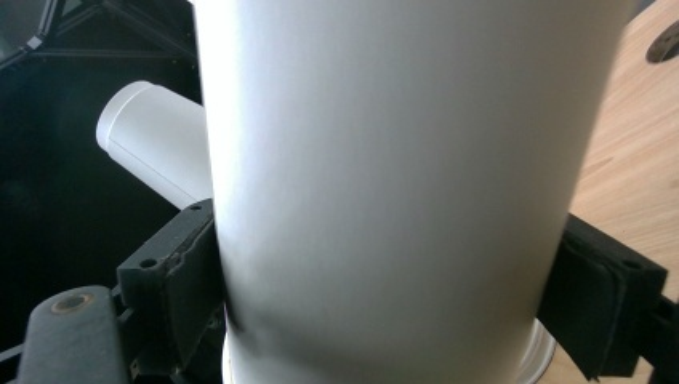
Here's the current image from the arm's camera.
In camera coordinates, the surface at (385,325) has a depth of 6.3cm.
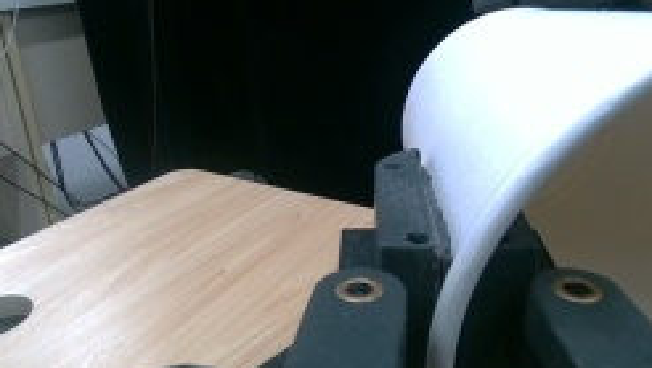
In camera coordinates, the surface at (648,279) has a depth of 15.6cm.
